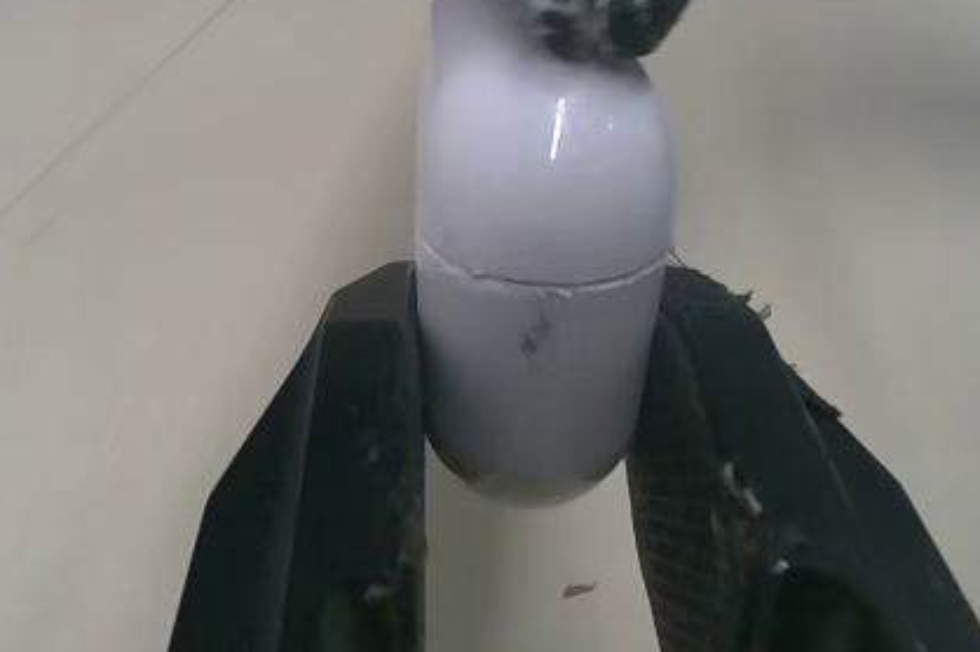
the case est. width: 2 centimetres.
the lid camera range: 7 centimetres.
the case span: 4 centimetres.
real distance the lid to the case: 1 centimetre.
